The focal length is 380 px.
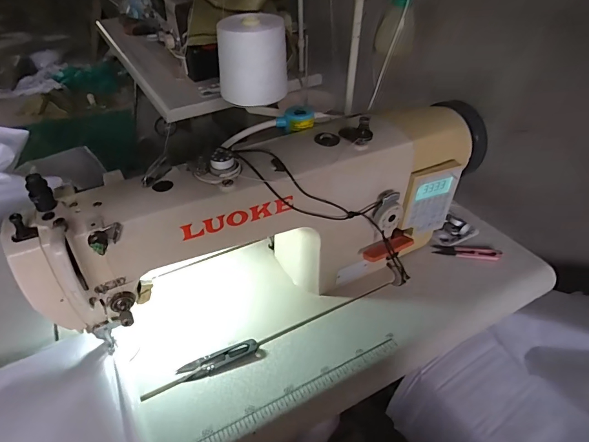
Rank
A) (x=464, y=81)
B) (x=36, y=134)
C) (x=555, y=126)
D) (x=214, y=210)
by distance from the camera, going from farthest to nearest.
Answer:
1. (x=36, y=134)
2. (x=464, y=81)
3. (x=555, y=126)
4. (x=214, y=210)

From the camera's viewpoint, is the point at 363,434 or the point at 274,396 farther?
the point at 363,434

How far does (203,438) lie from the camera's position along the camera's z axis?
1.328 feet

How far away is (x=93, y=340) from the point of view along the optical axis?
1.594 ft

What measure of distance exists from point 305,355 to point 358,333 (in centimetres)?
8.0

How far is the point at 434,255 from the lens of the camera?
635mm

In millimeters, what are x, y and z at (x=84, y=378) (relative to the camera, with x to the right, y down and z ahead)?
(-255, 192, 445)

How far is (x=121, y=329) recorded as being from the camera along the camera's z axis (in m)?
0.499

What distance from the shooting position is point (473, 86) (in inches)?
39.01

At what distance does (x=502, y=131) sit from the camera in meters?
0.967

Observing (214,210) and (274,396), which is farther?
(274,396)

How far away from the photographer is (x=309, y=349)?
49.6 centimetres

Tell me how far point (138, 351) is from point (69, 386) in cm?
8.4

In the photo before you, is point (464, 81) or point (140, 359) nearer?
point (140, 359)

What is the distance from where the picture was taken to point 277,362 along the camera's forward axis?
478 mm

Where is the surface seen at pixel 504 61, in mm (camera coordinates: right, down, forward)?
(485, -372, 922)

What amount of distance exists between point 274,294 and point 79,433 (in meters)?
0.285

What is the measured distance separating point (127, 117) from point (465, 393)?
247.5 cm

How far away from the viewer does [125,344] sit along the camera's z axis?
1.589ft

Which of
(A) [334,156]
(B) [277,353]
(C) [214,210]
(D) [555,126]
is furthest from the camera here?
(D) [555,126]

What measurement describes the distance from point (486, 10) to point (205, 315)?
918 millimetres

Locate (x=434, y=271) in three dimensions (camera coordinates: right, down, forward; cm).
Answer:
(21.9, 8.0, 61.3)

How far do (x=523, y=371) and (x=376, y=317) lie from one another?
336 mm
